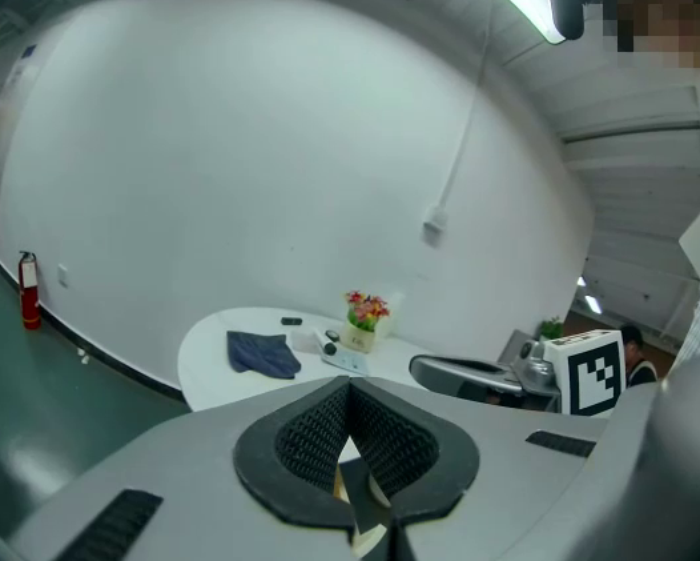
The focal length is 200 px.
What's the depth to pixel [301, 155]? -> approximately 674mm
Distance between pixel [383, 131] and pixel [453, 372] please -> approximately 892mm
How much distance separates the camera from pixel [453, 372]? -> approximately 162mm
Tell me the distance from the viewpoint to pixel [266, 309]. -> approximately 672mm
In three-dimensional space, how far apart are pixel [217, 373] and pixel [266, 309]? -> approximately 359mm
